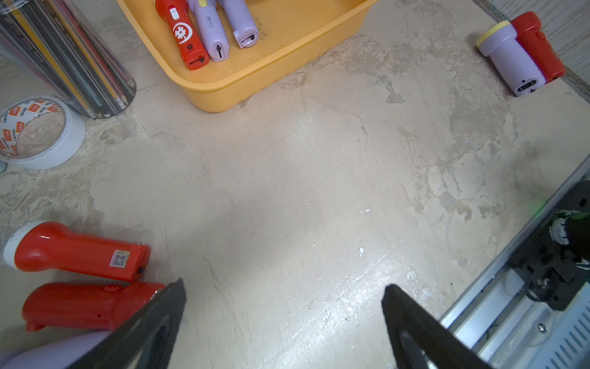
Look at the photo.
How far past the fingertips, in the pointing direction, is the red flashlight at pixel [91, 306]?
A. 22.1 centimetres
B. 14.6 centimetres
C. 6.3 centimetres
D. 9.6 centimetres
=> C.
Which way and how far, on each of its three axes, should the hand travel to reach the tape roll at pixel [52, 103]?
A. right: 31.8 centimetres, down: 4.8 centimetres, forward: 23.1 centimetres
B. right: 31.8 centimetres, up: 4.8 centimetres, forward: 23.1 centimetres
C. left: 31.8 centimetres, down: 4.8 centimetres, forward: 23.1 centimetres
D. left: 31.8 centimetres, up: 4.8 centimetres, forward: 23.1 centimetres
=> D.
To point the jaws dead-on at the red flashlight at pixel [91, 306], how much should they move horizontally and vertically in the gripper frame?
A. right: 18.9 centimetres, down: 10.5 centimetres
B. left: 18.9 centimetres, down: 10.5 centimetres
C. right: 18.9 centimetres, up: 10.5 centimetres
D. left: 18.9 centimetres, up: 10.5 centimetres
=> B.
